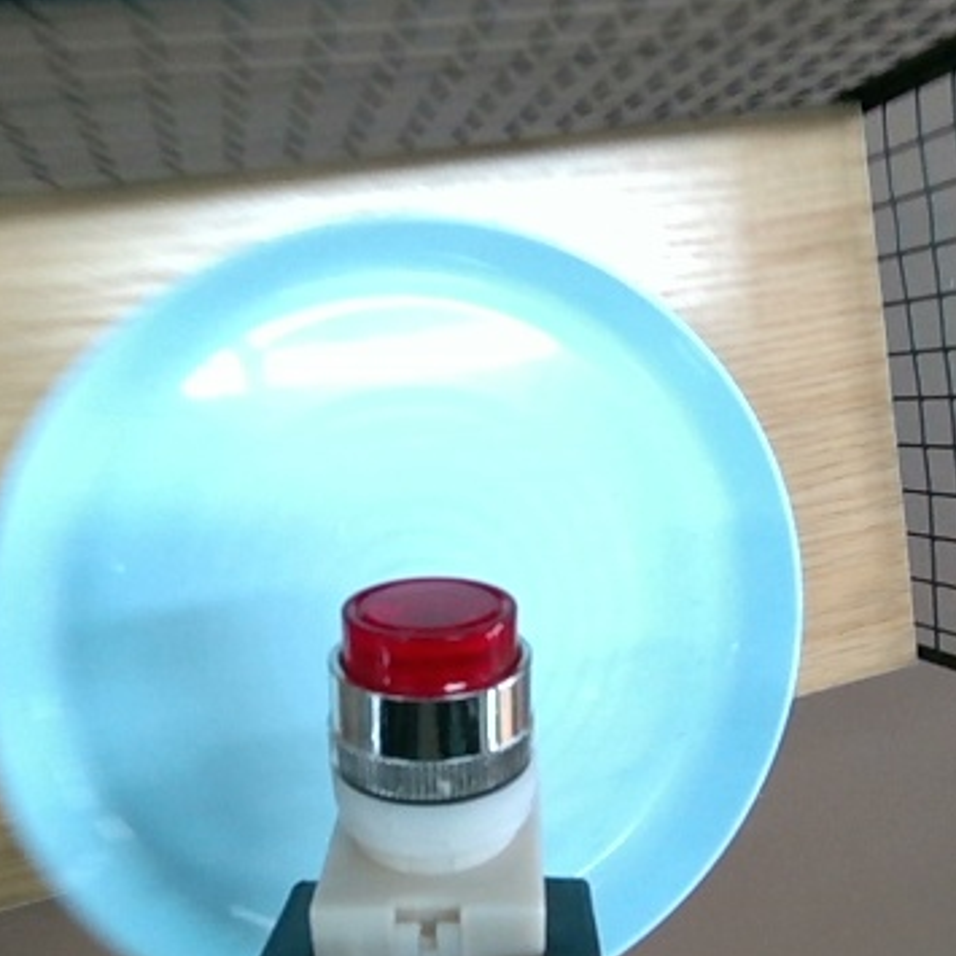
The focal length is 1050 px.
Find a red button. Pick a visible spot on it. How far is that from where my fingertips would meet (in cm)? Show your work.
Where the fingertips would meet: pixel (441, 942), depth: about 16.4 cm
Red button: pixel (429, 636), depth: about 13.1 cm
Forward = object depth - fingertip depth = 13.1 - 16.4 = -3.3 cm
Right of the fingertips: about 0.1 cm
Down from the fingertips: about -5.1 cm
Total distance = sqrt(forward^2 + right^2 + down^2) = sqrt((-3.3)^2 + 0.1^2 + (-5.1)^2) = 6.1 cm
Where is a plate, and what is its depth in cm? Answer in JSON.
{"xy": [381, 399], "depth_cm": 24.3}
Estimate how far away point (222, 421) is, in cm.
23.4
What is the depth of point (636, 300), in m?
0.247
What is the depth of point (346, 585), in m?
0.248
